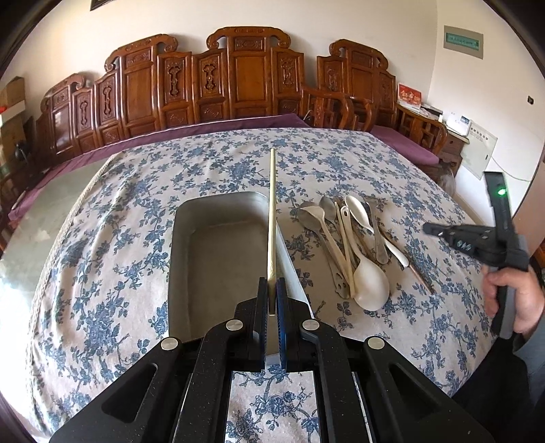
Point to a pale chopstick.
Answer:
(271,218)

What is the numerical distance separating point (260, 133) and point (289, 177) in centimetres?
29.5

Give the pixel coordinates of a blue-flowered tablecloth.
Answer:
(119, 239)

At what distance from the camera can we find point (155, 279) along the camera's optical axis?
0.235m

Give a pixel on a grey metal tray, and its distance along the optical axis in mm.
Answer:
[218,252], 272 mm

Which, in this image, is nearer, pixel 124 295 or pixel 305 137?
pixel 124 295

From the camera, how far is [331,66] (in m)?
1.057

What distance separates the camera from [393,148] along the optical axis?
0.894 meters

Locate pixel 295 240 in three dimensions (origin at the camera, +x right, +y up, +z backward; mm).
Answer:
(33, -11, -296)

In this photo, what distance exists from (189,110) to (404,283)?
1.328 metres

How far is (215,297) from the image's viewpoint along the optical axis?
0.225m

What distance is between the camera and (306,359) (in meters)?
0.062

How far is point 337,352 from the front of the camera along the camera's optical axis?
59 mm

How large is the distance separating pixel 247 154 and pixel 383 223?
1.155 ft

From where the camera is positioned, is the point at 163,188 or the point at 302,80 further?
the point at 302,80

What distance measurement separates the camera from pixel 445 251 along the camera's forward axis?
0.942 ft

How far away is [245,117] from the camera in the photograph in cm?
115.6

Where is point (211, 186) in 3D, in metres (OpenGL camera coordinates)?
(-0.115, 0.084, -0.375)

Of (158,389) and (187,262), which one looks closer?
(158,389)

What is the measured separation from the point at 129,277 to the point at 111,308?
0.053m
